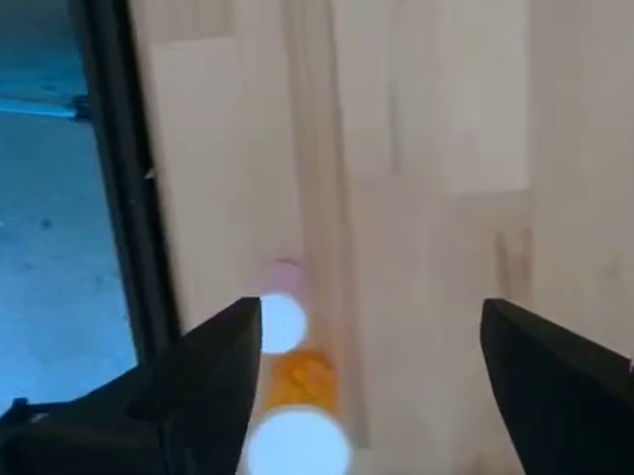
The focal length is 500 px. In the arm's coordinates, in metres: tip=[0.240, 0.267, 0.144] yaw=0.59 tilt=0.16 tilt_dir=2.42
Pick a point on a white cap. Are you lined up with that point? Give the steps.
White cap: at (283, 315)
Spot straight below the gripper: (366, 205)
Gap right in the image ≈ -0.035 m
Gap up in the image ≈ -0.038 m
Image right, in the arm's axes = (cos(yaw), sin(yaw)) = (cos(0.59), sin(0.59)) = (0.831, 0.556)
Image up, in the arm's axes = (-sin(yaw), cos(yaw)) = (-0.556, 0.831)
Move = gap right · image right + gap up · image up = -0.035 · (0.831, 0.556) + (-0.038) · (-0.556, 0.831) = (-0.008, -0.051) m
Goal = tip + move = (0.240, 0.267) + (-0.008, -0.051) = (0.232, 0.216) m
Length of the move = √((-0.008)² + (-0.051)²) = 0.052 m
Lined up (within 0.02 m)? 0.052 ≥ 0.02, so no
